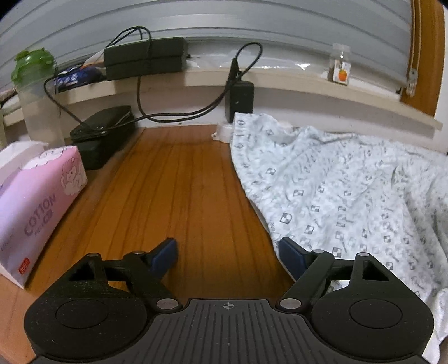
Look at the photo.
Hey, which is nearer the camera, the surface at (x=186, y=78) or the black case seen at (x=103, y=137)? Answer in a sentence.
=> The black case seen at (x=103, y=137) is in front.
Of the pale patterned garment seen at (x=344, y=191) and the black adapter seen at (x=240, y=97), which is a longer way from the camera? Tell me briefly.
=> Probably the black adapter.
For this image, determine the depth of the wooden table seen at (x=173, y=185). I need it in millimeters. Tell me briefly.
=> Looks like 241 millimetres.
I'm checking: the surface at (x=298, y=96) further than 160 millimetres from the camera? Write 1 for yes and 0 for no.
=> 1
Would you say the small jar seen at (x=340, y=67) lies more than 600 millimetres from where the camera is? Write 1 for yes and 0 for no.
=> 0
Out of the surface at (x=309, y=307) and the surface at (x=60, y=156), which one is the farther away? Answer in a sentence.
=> I'd go with the surface at (x=60, y=156).
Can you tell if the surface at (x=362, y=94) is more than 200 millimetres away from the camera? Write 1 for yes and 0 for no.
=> 1
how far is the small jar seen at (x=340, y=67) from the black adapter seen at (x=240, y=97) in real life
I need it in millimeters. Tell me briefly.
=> About 233 millimetres.
